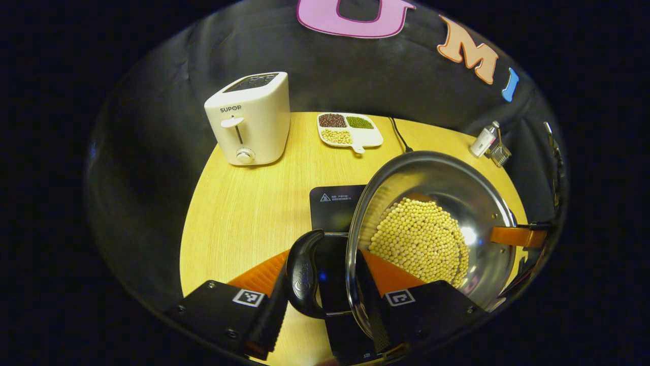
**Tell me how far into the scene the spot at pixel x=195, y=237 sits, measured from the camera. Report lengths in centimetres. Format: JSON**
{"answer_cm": 20.5}

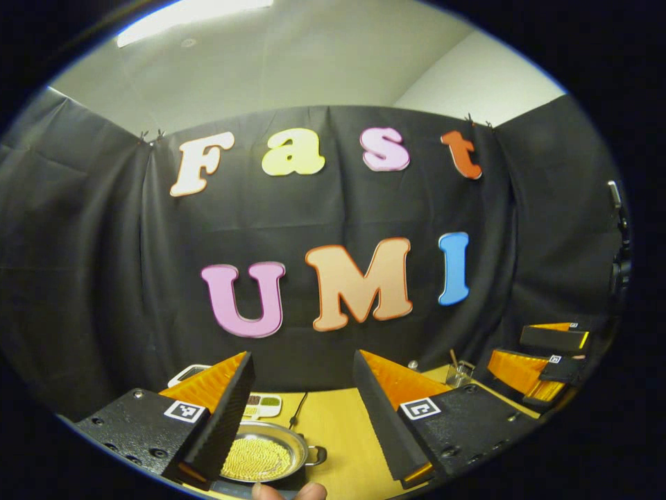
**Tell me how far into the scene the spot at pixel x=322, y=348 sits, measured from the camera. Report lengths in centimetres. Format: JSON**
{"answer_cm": 70.0}

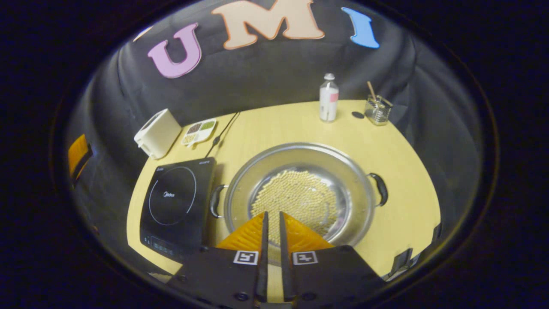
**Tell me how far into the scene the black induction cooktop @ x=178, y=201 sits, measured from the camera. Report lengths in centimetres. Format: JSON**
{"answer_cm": 25.7}

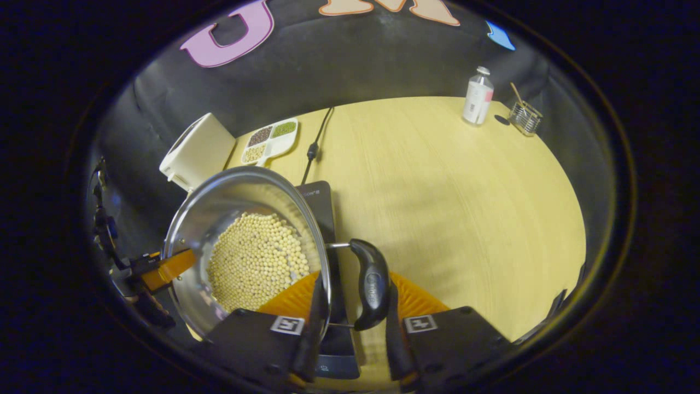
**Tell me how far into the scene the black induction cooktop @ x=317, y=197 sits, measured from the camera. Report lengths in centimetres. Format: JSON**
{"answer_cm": 22.9}

